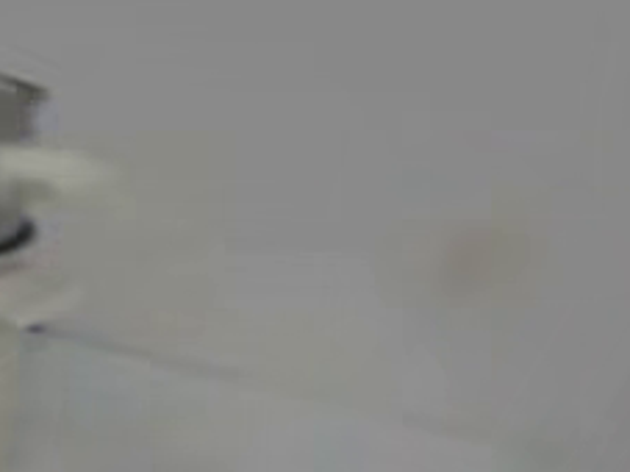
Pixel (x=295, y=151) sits 73.7 centimetres from the camera.
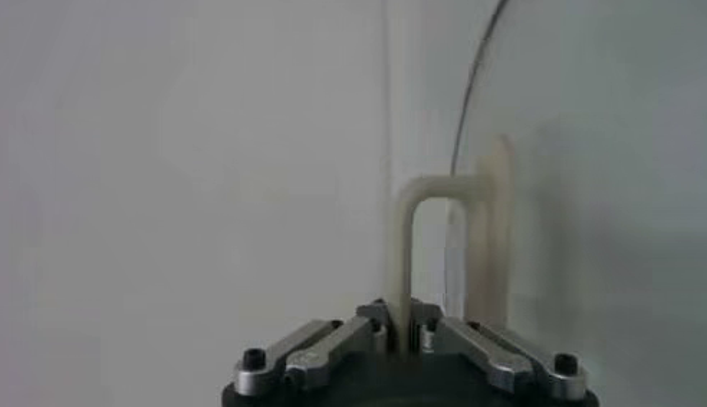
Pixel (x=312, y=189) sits 54.3 centimetres from the camera.
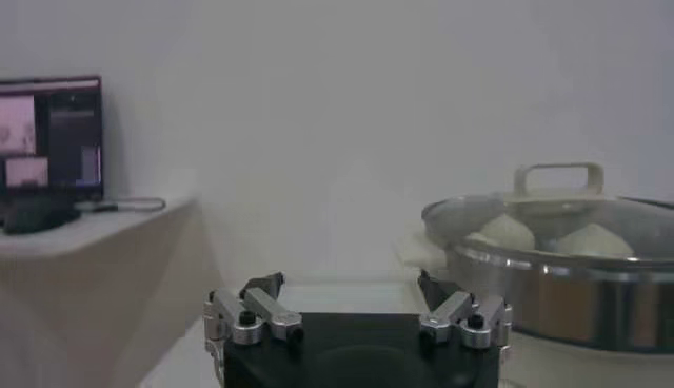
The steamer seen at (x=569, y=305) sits 26.7 centimetres from the camera.
